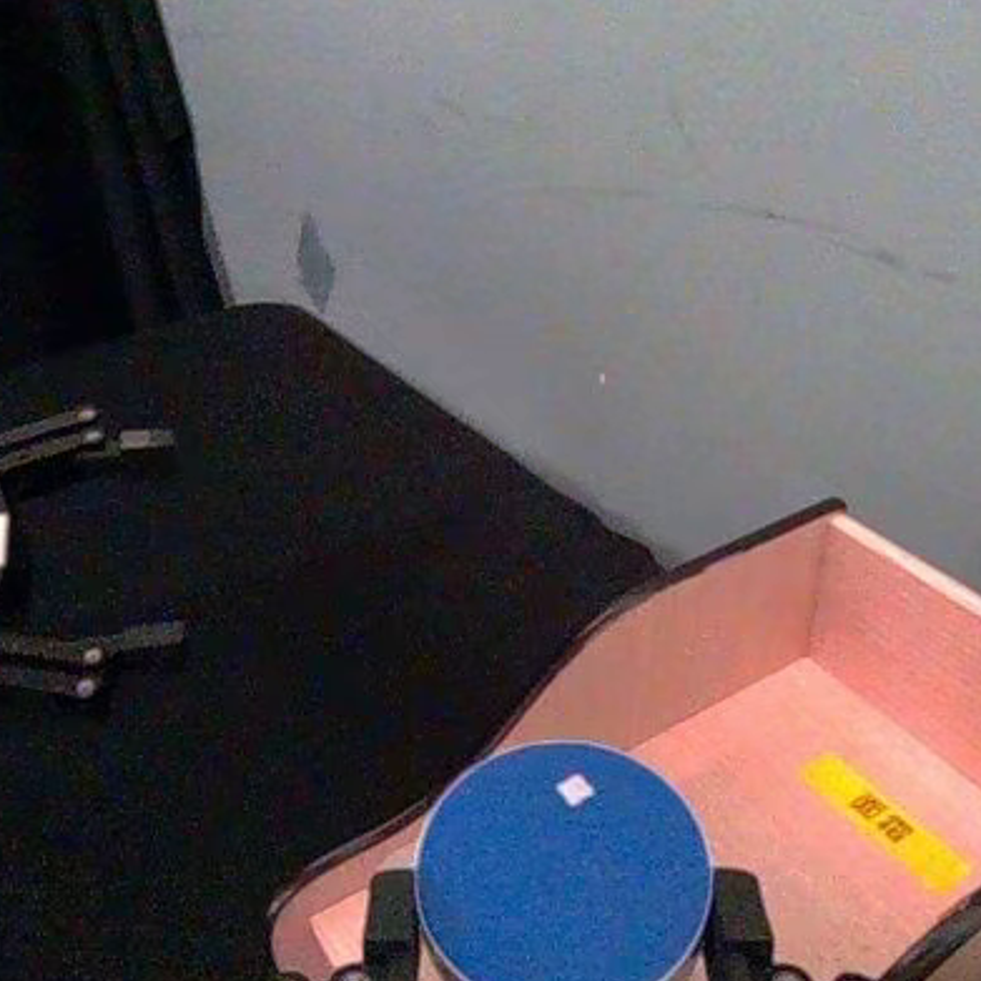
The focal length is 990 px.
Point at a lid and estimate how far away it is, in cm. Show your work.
Position in the image: (565, 879)
Edge pixels: (415, 879), (713, 879)
Size in pixels = 713 - 415 = 298 px
True size: about 4.6 cm
Distance from the camera = focal length * true size / size in pixels = 990 * 4.6 / 298 = 15.3 cm
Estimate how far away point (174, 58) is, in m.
0.794
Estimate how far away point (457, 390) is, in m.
0.624
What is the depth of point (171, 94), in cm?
80.6
